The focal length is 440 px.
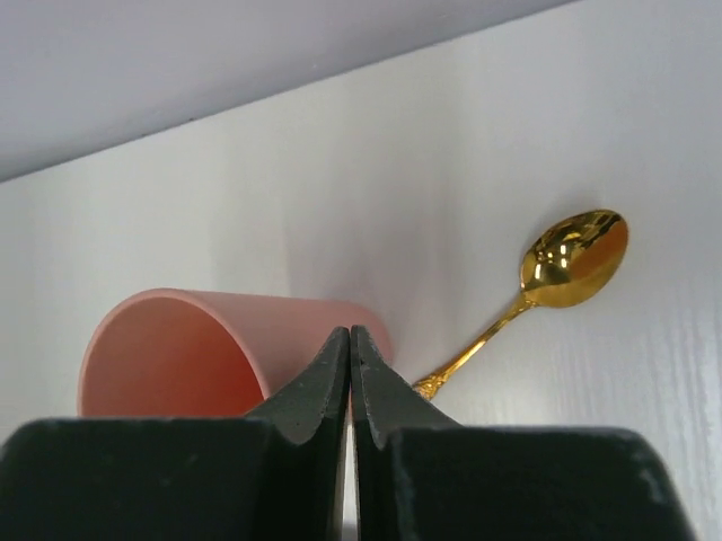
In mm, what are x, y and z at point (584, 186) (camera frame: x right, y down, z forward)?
(103, -41, 202)

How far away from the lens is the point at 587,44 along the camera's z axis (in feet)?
0.66

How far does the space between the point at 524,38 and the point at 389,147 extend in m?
0.08

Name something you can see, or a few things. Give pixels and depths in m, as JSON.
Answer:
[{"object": "spoon", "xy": [570, 259], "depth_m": 0.197}, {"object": "cup", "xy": [181, 349], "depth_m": 0.183}]

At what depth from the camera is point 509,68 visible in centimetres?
21.6

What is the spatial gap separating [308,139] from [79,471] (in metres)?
0.25

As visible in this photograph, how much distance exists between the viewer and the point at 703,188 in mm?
184

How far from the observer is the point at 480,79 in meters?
0.22

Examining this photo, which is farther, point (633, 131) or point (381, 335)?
point (381, 335)

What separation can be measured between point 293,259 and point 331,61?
0.12 metres

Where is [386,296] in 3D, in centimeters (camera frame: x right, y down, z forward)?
(1.4, 1.2, 24.3)

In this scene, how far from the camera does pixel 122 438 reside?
0.03 m

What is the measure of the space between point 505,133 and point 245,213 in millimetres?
163

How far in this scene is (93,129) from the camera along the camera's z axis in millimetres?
305

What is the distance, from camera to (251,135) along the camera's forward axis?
0.28 meters

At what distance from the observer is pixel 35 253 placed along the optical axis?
0.38 meters

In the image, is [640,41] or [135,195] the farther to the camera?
[135,195]

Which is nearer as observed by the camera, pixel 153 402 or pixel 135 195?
pixel 153 402
